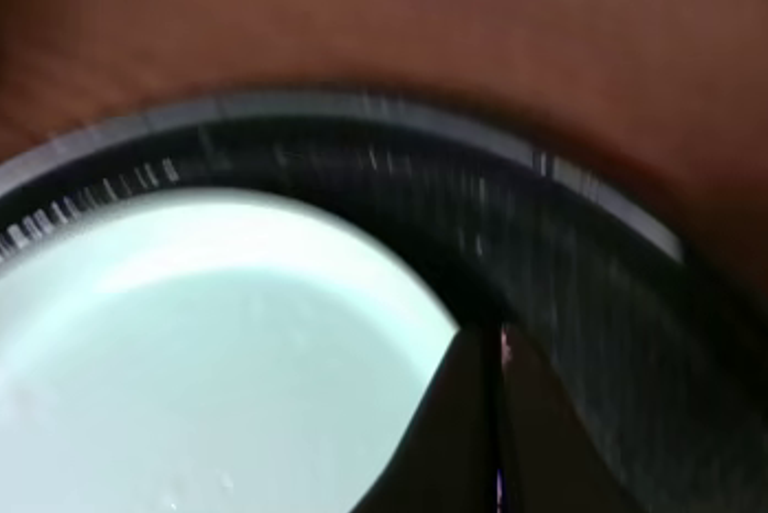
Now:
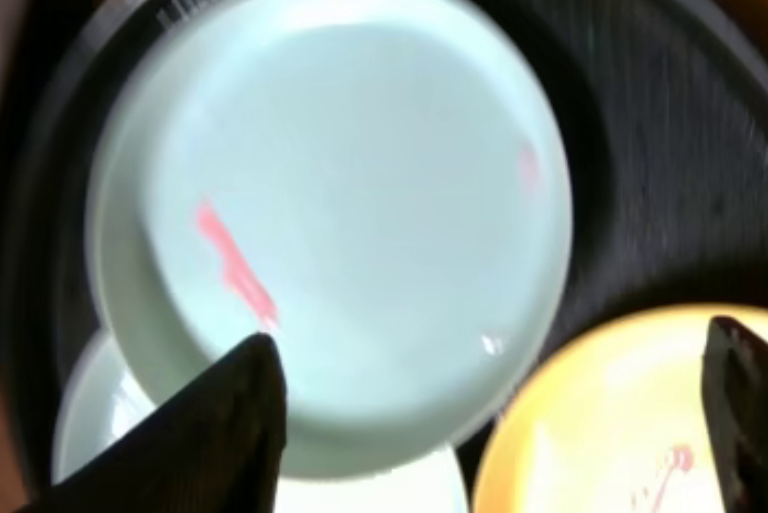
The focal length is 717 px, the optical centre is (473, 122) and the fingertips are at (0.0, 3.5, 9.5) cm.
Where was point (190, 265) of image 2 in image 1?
out of view
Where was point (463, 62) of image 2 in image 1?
[365, 325]
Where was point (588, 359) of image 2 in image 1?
out of view
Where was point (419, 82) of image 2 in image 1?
[297, 354]
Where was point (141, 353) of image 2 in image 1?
out of view
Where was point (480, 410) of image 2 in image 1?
out of view
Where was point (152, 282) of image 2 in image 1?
out of view
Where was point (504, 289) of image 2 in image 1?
out of view
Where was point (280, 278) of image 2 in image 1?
out of view
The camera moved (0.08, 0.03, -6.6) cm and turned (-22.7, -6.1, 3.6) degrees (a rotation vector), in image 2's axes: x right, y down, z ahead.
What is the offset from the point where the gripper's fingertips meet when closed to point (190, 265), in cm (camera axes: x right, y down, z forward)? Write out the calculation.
Match in image 1: out of view, so can't triangulate
Depth by eye: about 29.8 cm
Right of the camera = (x - centre x) * depth / focal length = (190 - 473) * 29.8 / 717 = -11.8 cm
Down from the camera = (y - centre y) * depth / focal length = (265 - 122) * 29.8 / 717 = 5.9 cm
Offset = (right, down, depth) - fingertips = (-11.8, 5.9, 29.8) - (0.0, 3.5, 9.5) = (-11.8, 2.4, 20.3) cm
Would closing now pinch that exact spot? no
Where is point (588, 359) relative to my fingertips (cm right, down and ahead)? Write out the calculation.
Match in image 1: out of view, so can't triangulate
Depth by eye: about 25.1 cm
Right of the camera = (x - centre x) * depth / focal length = (588 - 473) * 25.1 / 717 = 4.0 cm
Down from the camera = (y - centre y) * depth / focal length = (359 - 122) * 25.1 / 717 = 8.3 cm
Offset = (right, down, depth) - fingertips = (4.0, 8.3, 25.1) - (0.0, 3.5, 9.5) = (4.0, 4.8, 15.6) cm
Would closing now pinch that exact spot? no
